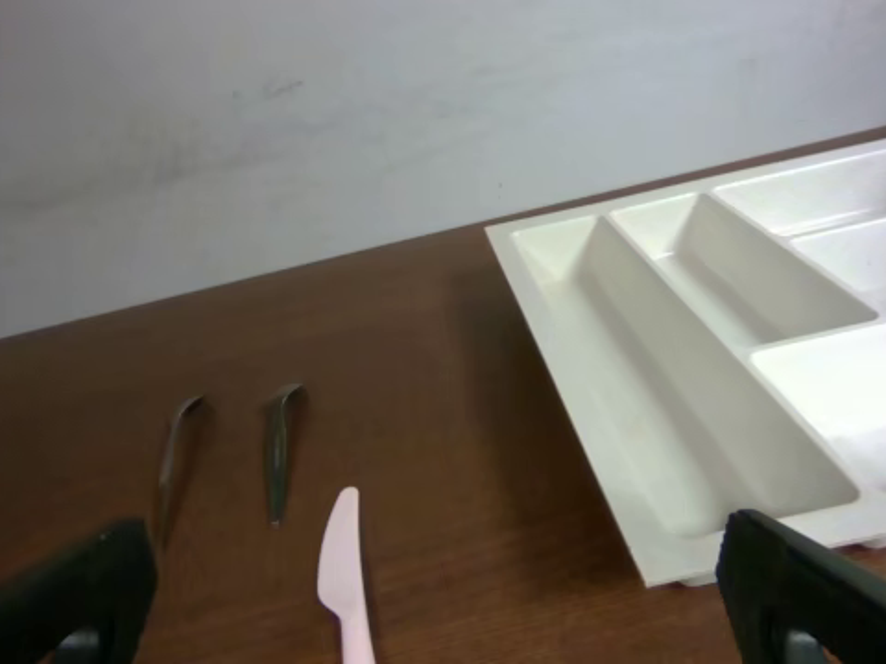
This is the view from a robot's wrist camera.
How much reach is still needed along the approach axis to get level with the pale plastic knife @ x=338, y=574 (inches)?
The pale plastic knife @ x=338, y=574: 5.5 in.
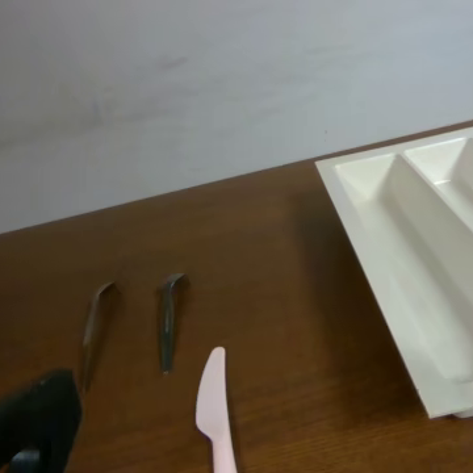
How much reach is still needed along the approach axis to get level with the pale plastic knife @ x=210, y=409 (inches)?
The pale plastic knife @ x=210, y=409: 5.5 in.
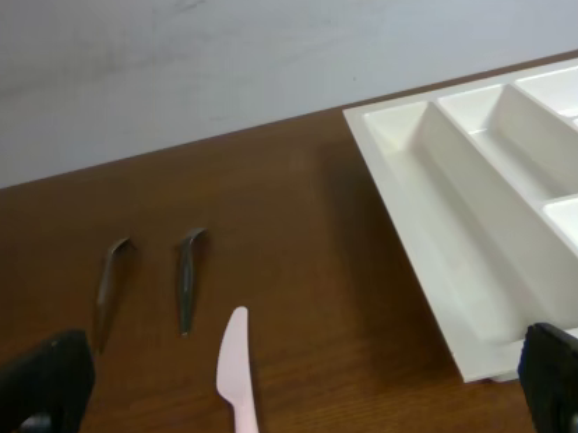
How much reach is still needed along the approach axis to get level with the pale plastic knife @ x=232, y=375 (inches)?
The pale plastic knife @ x=232, y=375: 5.4 in.
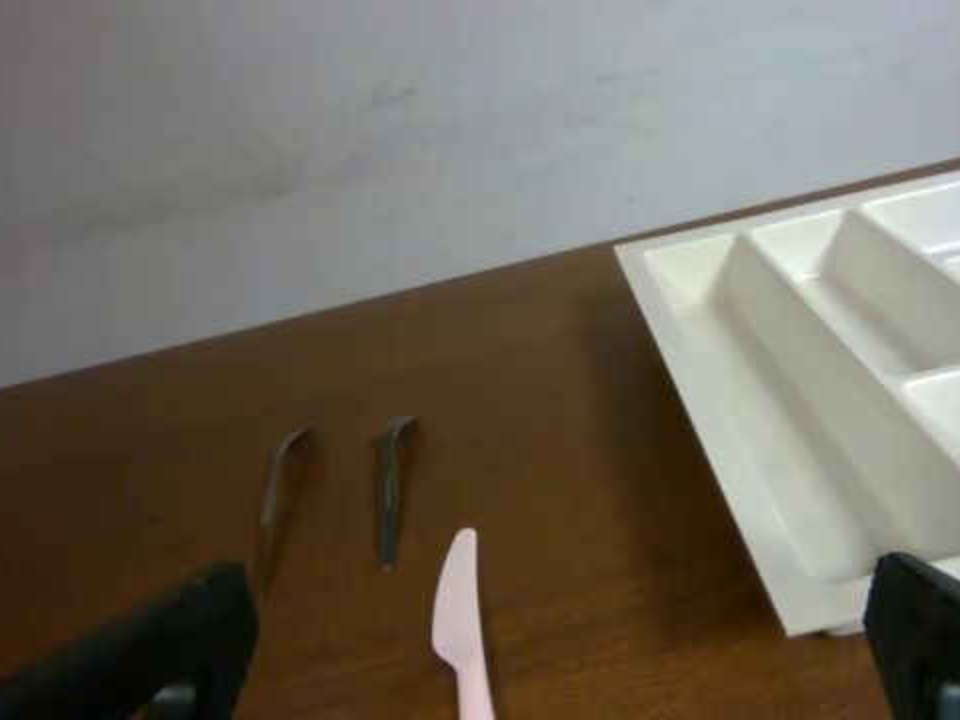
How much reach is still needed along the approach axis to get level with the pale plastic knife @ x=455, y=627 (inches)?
The pale plastic knife @ x=455, y=627: 5.4 in.
